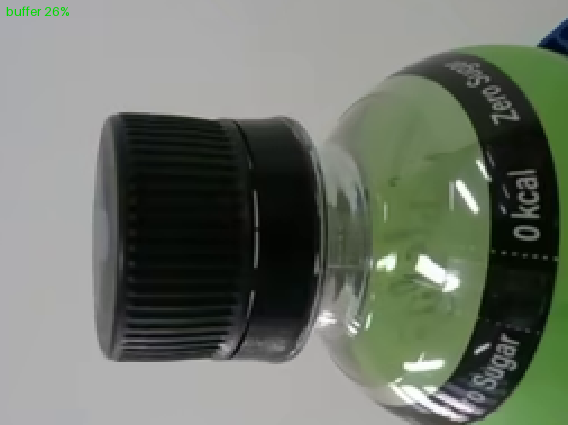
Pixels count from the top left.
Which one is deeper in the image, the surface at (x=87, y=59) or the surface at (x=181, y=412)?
the surface at (x=181, y=412)
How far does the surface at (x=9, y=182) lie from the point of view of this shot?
20.3 centimetres
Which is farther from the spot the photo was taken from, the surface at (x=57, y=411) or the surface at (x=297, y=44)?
the surface at (x=57, y=411)
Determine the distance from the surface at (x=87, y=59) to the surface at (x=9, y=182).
4.9 centimetres
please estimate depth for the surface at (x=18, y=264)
21.3 centimetres
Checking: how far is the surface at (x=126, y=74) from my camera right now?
20.1 centimetres
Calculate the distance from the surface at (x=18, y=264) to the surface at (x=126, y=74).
7.8 centimetres
